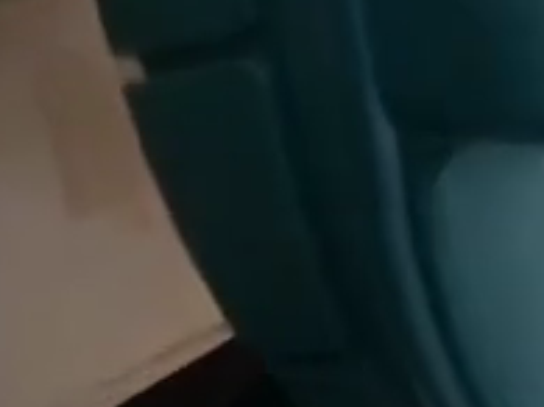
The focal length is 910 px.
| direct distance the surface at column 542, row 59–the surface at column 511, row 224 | 16mm |
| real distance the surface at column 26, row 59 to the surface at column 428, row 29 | 213mm |
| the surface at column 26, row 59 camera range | 266mm |
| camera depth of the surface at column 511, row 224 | 76mm |
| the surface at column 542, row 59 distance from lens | 67mm |
